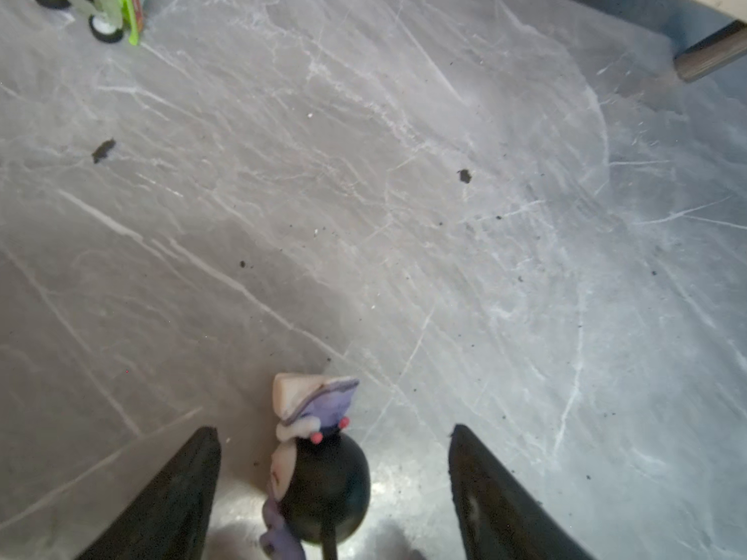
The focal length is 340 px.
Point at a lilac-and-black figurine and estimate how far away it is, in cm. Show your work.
Pixel: (317, 502)
Edges: (271, 464), (369, 473)
Size in pixels = √((369 - 271)² + (473 - 464)²) = 98 px
Real size ≈ 3.2 cm
Depth = focal length · real size / size in pixels = 340 · 3.2 / 98 = 11.1 cm
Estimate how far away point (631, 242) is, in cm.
21.4
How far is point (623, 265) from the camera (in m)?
0.209
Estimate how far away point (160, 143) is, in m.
0.136
